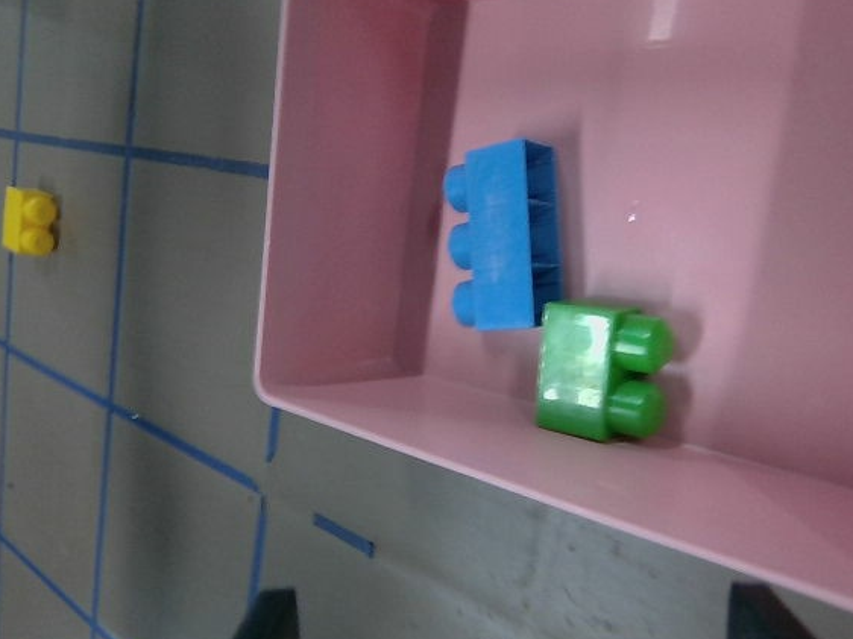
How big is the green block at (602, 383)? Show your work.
Actual size ≈ 6.2 cm
Endpoints: (597, 439), (610, 309)
Apparent size = √((610 - 597)² + (439 - 309)²) = 131 px
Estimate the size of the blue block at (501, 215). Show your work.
Actual size ≈ 9.3 cm
Endpoints: (497, 144), (509, 329)
Apparent size = √((509 - 497)² + (329 - 144)²) = 185 px
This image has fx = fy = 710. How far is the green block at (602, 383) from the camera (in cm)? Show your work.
Distance = focal length × actual size / apparent size = 710 × 6.2 / 131 = 33.6 cm
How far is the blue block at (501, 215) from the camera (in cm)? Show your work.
Distance = focal length × actual size / apparent size = 710 × 9.3 / 185 = 35.7 cm
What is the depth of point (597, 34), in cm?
35.1
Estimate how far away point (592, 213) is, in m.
0.360
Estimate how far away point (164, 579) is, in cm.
61.2
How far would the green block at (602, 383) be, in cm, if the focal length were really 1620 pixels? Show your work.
Distance = focal length × actual size / apparent size = 1620 × 6.2 / 131 = 76.7 cm
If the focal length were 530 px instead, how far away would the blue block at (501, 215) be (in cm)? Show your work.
Distance = focal length × actual size / apparent size = 530 × 9.3 / 185 = 26.6 cm
